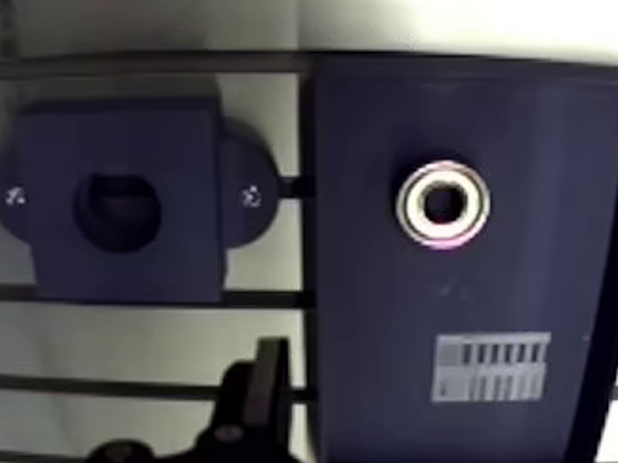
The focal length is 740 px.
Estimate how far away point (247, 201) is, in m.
0.275
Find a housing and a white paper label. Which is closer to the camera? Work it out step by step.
Housing: pixel (178, 256), depth: about 26.8 cm
White paper label: pixel (491, 368), depth: about 31.5 cm
Depths: 26.8 < 31.5
Closer: housing
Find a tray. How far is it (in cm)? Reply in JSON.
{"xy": [376, 342], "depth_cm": 30.8}
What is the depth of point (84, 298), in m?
0.274
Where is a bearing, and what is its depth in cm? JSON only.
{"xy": [447, 201], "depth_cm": 27.7}
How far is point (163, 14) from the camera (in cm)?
25.0
